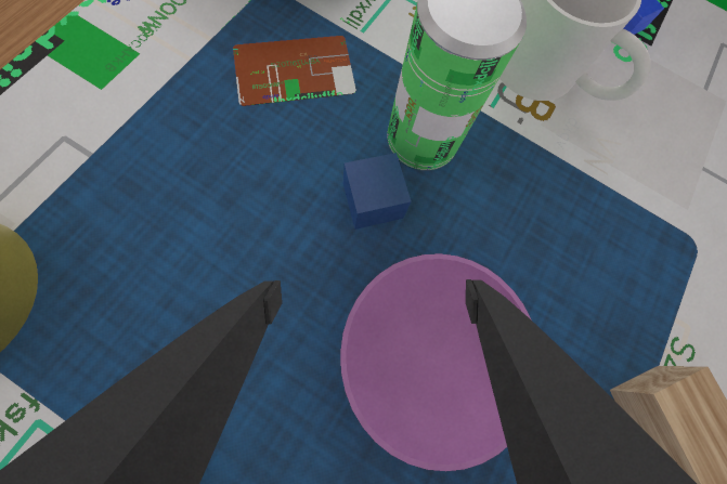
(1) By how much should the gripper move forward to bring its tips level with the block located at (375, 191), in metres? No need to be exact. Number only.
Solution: 0.12
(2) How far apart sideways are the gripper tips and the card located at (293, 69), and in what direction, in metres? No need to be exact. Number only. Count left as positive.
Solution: 0.07
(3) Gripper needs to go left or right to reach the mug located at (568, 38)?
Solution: right
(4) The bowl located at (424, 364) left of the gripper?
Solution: Nope
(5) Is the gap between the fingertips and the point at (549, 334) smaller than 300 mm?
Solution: Yep
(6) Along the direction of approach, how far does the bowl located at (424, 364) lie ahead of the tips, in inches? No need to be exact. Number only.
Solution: 4
